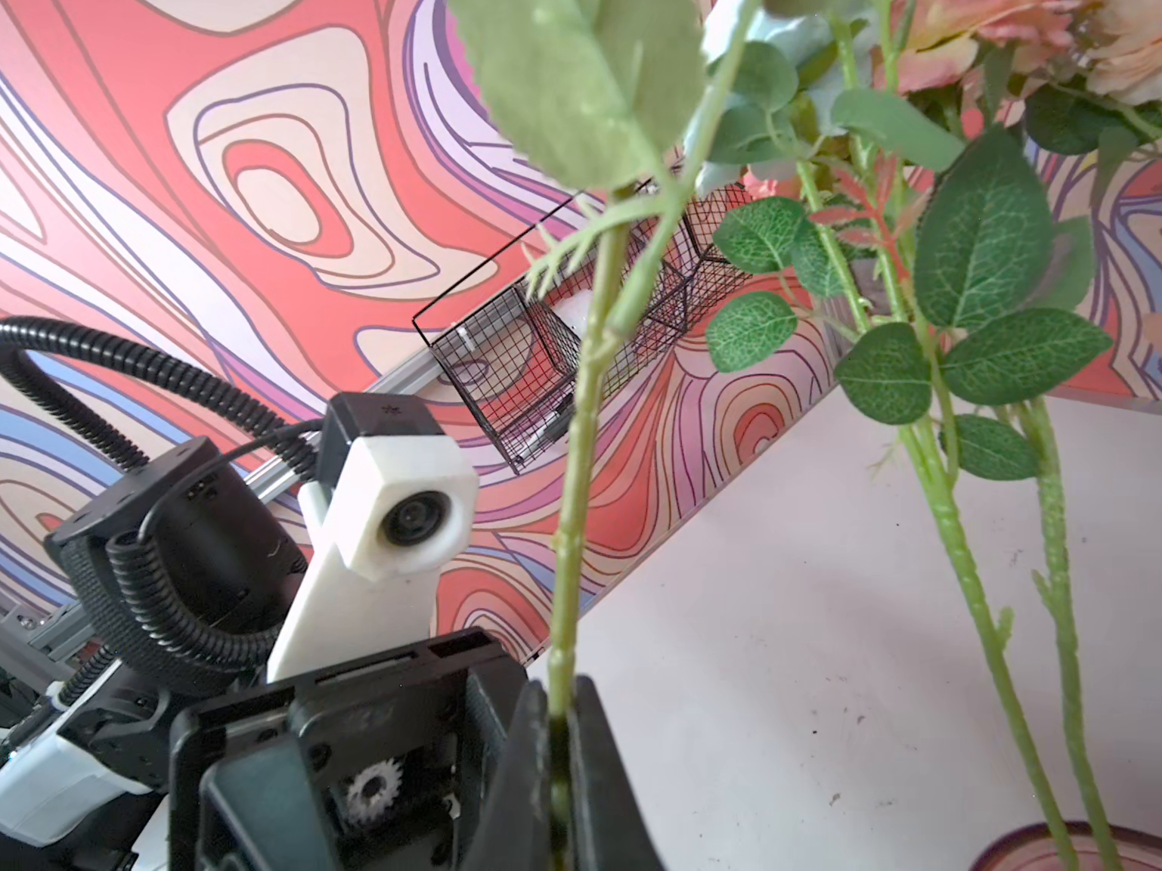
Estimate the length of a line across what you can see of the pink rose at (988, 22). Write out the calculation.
Physical size ~ 5.8 cm
Edges: (910, 36), (1074, 8)
Apparent size = sqrt((1074 - 910)**2 + (36 - 8)**2) = 166 px
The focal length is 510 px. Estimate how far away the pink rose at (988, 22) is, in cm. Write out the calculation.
Depth = focal length * physical size / apparent size = 510 * 5.8 / 166 = 17.8 cm
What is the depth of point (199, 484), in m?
0.186
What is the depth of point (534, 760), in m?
0.072
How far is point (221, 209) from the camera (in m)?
0.497
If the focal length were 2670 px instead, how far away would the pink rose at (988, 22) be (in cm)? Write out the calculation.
Depth = focal length * physical size / apparent size = 2670 * 5.8 / 166 = 93.3 cm
